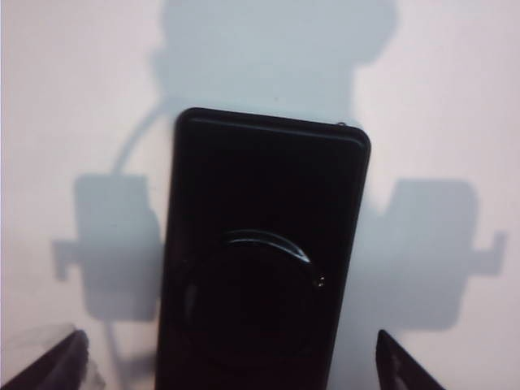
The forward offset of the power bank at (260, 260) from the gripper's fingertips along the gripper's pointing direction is 4.0 centimeters.
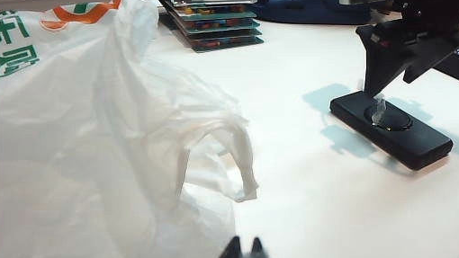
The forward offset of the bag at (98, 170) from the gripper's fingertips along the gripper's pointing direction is 13.4 centimeters.
